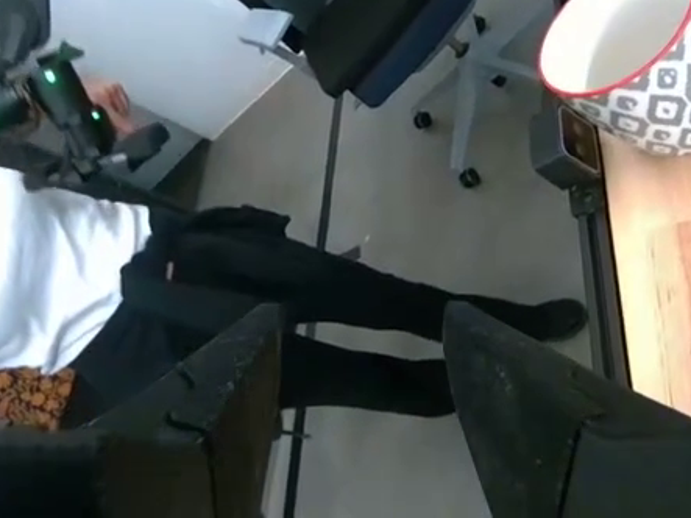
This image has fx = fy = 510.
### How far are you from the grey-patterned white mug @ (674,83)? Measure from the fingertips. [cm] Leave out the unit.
25.6

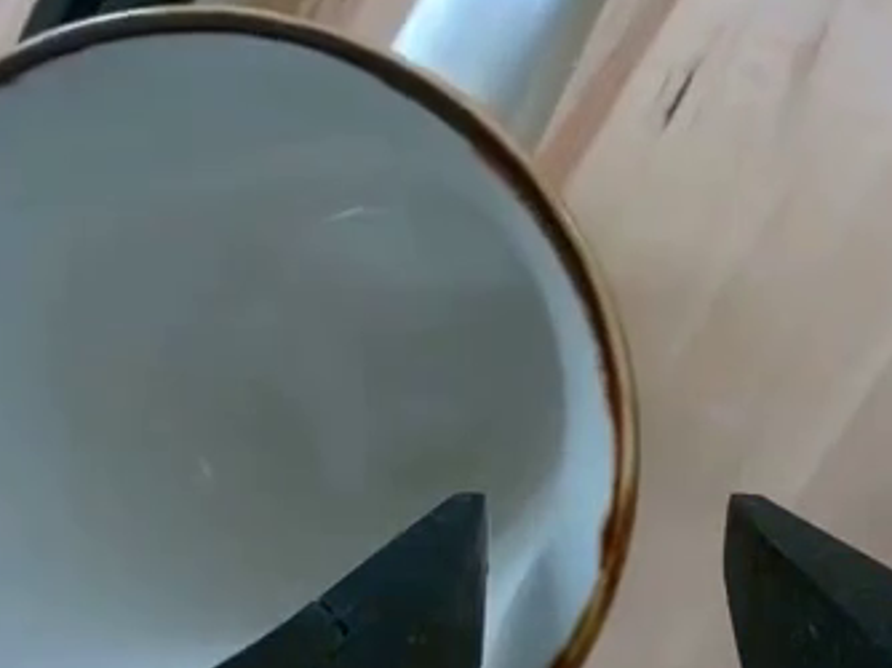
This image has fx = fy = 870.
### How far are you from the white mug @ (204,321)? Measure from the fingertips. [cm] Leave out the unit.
6.2

